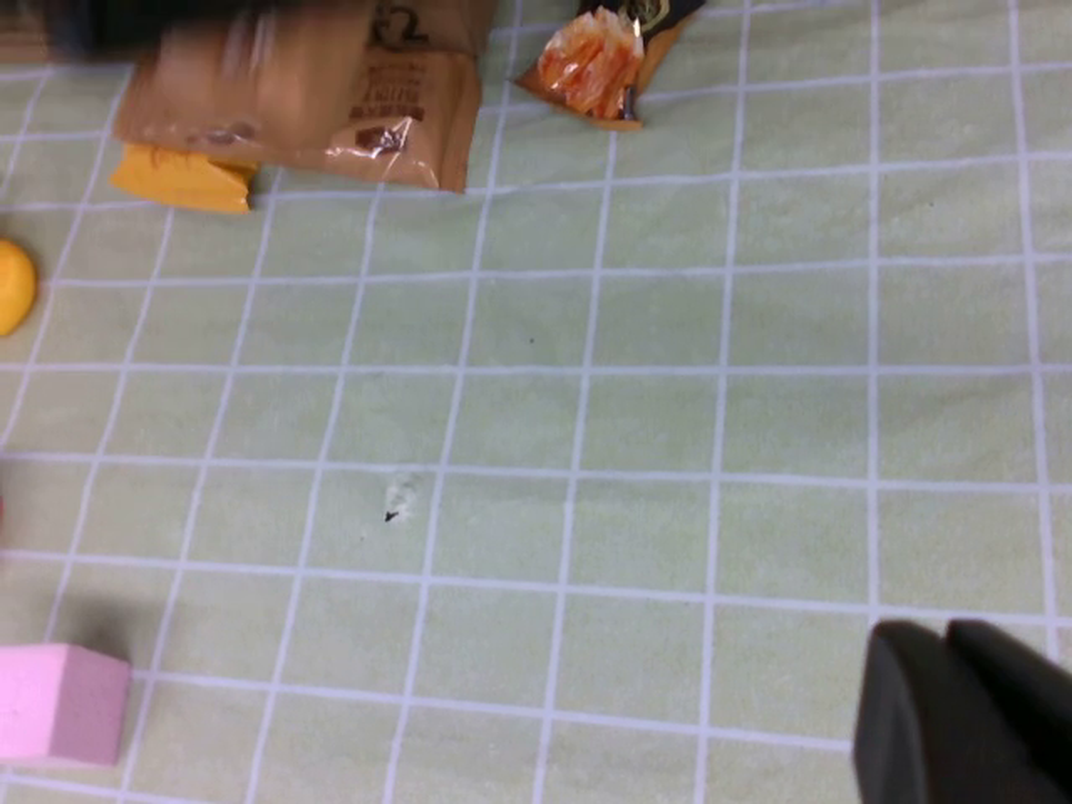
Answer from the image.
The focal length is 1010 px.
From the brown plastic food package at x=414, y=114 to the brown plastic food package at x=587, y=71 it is 2.7 inches.
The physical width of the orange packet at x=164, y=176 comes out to 0.9 inches.
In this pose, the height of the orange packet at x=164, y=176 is 0.9 inches.
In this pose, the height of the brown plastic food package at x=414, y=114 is 1.5 inches.
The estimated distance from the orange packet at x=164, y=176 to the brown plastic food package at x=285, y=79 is 2.6 inches.
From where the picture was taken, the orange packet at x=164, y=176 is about 16.8 inches away.
